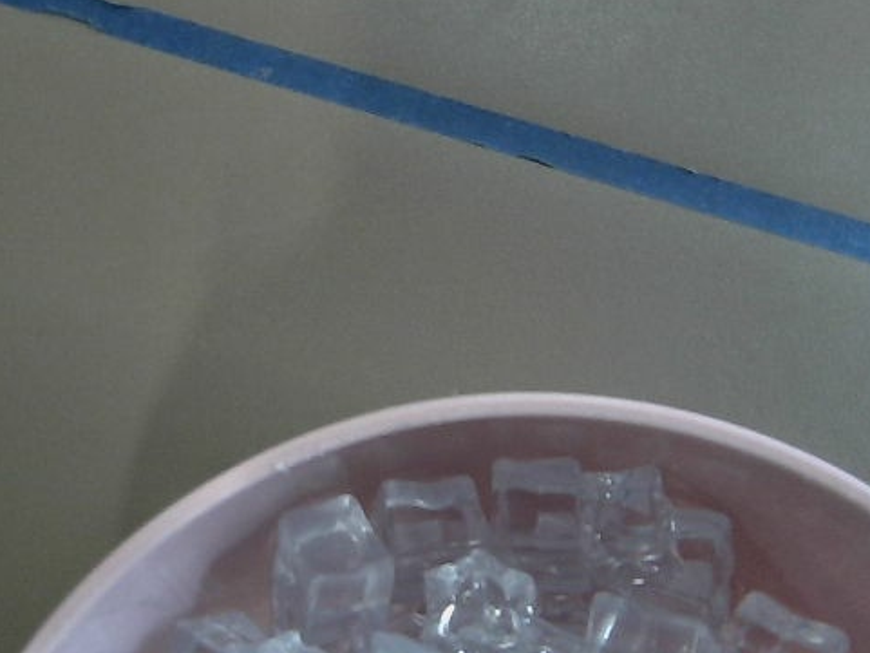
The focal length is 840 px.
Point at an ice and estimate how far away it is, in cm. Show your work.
Location: (331, 563)
Edge pixels: (333, 498), (333, 650)
Size in the image = 650 − 498 = 152 px
Real size ≈ 3.3 cm
Depth = focal length × real size ÷ size in the image = 840 × 3.3 ÷ 152 = 18.2 cm
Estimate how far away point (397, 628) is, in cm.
18.3
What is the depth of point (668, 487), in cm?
18.0
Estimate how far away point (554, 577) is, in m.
0.183
